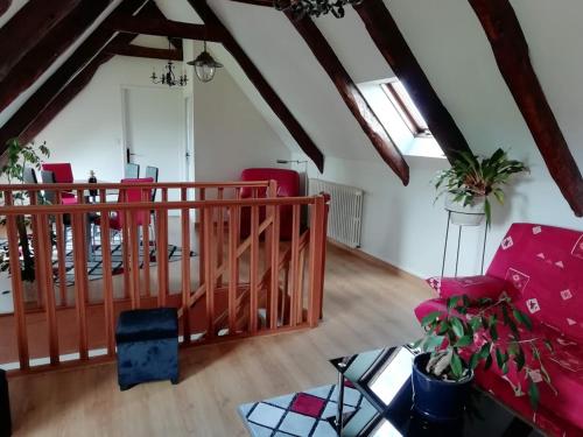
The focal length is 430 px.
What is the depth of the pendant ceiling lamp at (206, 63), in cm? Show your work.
Endpoints: (196, 56), (213, 78)
Actual size ≈ 24.6 cm
Size in pixels = √((213 - 196)² + (78 - 56)²) = 28 px
Distance from the camera = focal length × actual size / size in pixels = 430 × 24.6 / 28 = 377.8 cm
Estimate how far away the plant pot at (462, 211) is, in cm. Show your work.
Endpoints: (445, 209), (485, 215)
Actual size ≈ 28.3 cm
Size in pixels = √((485 - 445)² + (215 - 209)²) = 40 px
Distance from the camera = focal length × actual size / size in pixels = 430 × 28.3 / 40 = 304.2 cm
